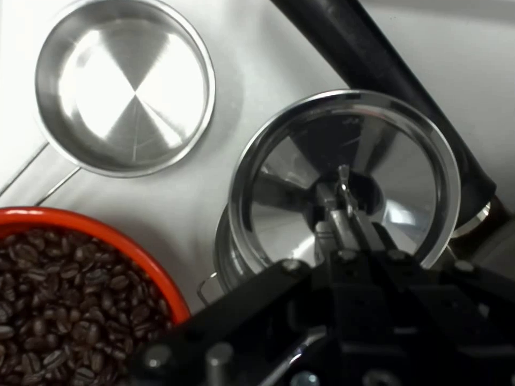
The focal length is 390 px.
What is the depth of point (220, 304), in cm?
10.4
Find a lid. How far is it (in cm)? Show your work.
Position in the image: (353, 127)
Edge pixels: (232, 183), (458, 176)
Apparent size = √((458 − 232)² + (183 − 176)²) = 226 px
Real size ≈ 10.3 cm
Distance from the camera = focal length × real size ÷ apparent size = 390 × 10.3 ÷ 226 = 17.8 cm
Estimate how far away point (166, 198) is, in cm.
24.4
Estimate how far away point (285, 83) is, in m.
0.243
